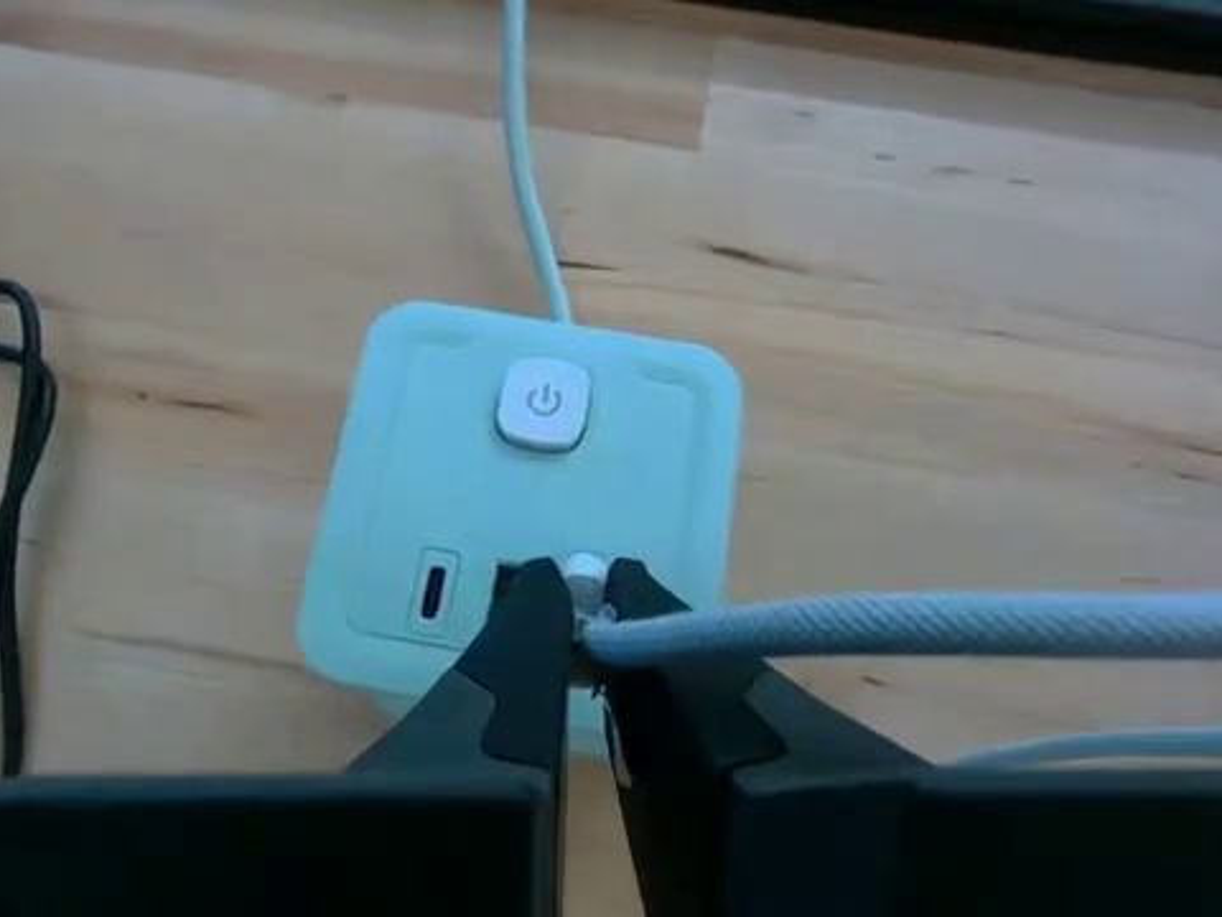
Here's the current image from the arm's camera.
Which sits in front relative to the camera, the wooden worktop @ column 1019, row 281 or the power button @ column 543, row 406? The nearer one is the power button.
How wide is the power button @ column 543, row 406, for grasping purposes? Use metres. Probably around 0.014 metres.
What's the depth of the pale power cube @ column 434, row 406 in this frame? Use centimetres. 13.9 centimetres from the camera.
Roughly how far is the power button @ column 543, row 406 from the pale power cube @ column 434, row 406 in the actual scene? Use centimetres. Estimated: 1.8 centimetres.
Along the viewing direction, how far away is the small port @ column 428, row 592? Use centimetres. Its depth is about 13.2 centimetres.
